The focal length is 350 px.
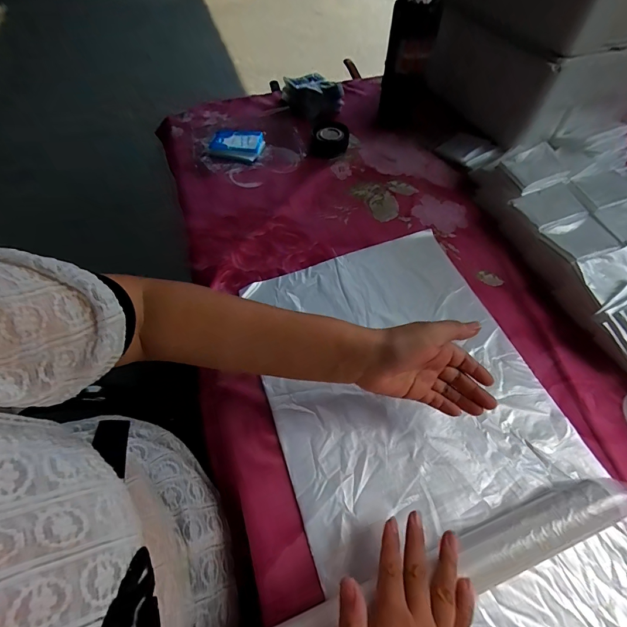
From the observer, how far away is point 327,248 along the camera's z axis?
52.7 centimetres

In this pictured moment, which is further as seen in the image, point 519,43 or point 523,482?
point 519,43

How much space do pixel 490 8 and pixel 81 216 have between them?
3.695 ft

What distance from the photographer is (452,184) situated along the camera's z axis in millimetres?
587

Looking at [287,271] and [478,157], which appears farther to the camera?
[478,157]

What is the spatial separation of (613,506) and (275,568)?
11.92 inches

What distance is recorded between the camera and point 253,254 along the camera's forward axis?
1.679 feet

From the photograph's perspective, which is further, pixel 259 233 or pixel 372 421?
pixel 259 233

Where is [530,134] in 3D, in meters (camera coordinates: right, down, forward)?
(0.356, -0.294, 0.576)

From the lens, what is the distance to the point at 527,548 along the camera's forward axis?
29.6 centimetres

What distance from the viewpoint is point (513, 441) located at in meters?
0.375

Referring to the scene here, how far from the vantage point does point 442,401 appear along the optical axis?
336mm

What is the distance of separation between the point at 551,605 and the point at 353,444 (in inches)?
8.17

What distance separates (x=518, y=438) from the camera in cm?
37.6

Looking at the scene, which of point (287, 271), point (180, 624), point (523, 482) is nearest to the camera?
point (180, 624)

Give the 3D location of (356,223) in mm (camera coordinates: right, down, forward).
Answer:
(67, -138, 541)

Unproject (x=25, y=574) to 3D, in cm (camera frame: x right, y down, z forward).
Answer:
(-14.5, 13.1, 17.8)

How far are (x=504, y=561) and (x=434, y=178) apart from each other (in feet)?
1.742

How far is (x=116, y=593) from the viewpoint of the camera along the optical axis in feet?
0.691

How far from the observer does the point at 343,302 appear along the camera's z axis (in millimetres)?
466

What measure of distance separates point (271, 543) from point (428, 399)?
0.645 feet

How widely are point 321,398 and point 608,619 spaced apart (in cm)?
30.6

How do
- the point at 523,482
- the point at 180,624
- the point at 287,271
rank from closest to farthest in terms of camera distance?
the point at 180,624 < the point at 523,482 < the point at 287,271
